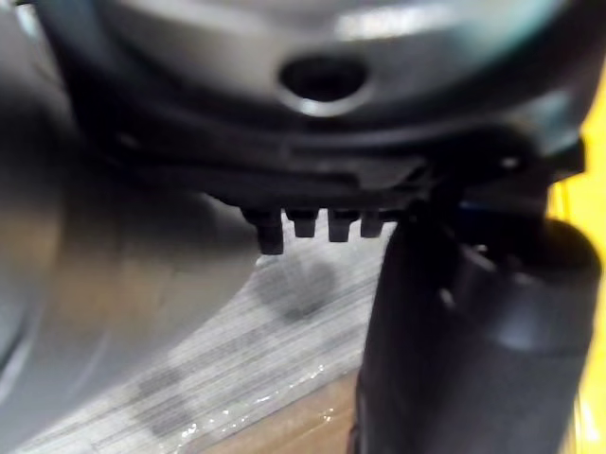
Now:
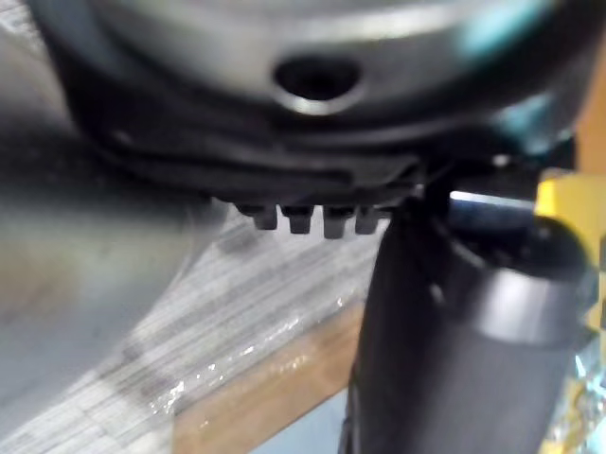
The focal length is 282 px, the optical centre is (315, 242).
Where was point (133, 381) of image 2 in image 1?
[145, 418]
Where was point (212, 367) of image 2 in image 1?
[226, 412]
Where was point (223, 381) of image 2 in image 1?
[237, 429]
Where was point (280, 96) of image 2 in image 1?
moved
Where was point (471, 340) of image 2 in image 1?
moved
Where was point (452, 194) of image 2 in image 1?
moved
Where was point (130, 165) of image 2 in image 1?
on the gripper
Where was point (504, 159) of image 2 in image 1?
moved
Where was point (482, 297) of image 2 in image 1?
moved
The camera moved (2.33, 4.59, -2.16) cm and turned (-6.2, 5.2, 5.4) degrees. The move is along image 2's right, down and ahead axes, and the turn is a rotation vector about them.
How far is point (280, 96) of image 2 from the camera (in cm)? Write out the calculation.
Match in image 1: it moved, so can't triangulate
Estimated depth ≈ 4.3 cm
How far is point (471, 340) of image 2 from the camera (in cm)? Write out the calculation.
Match in image 1: it moved, so can't triangulate
Estimated depth ≈ 4.7 cm
